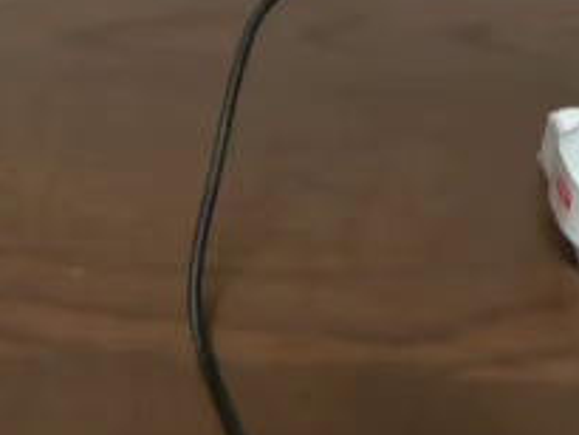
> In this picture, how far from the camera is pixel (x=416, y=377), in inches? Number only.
12.8
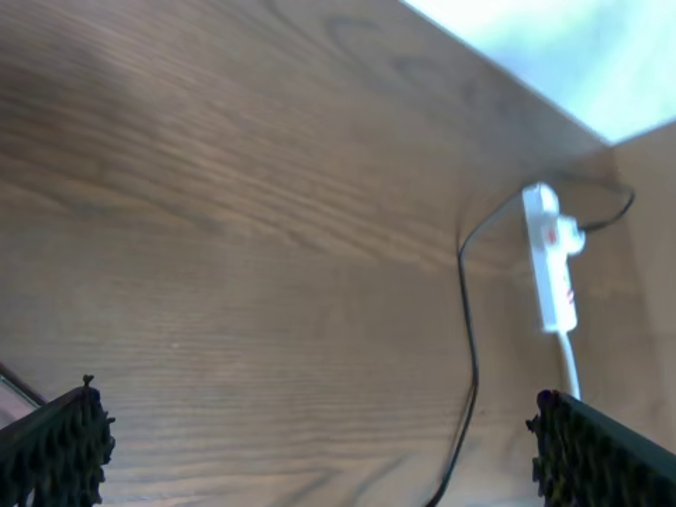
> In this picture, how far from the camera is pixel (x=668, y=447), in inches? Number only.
33.3
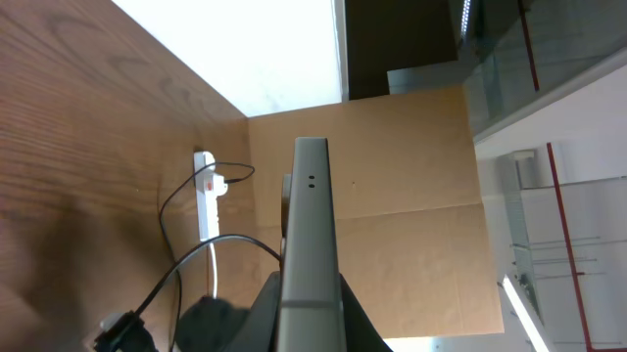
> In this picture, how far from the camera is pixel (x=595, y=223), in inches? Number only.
119.0
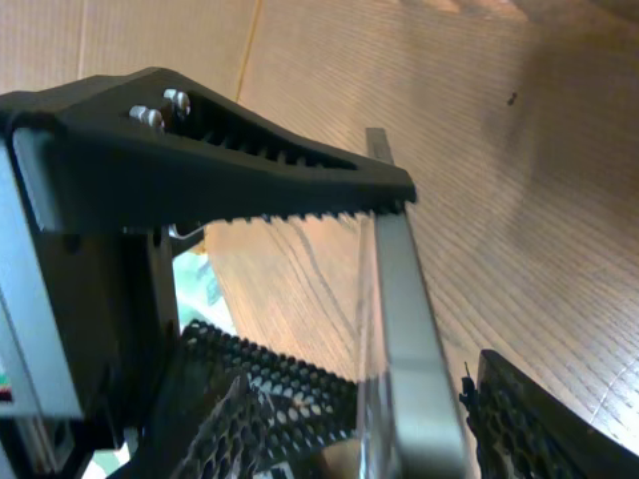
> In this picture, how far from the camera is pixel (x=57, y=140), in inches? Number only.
2.9
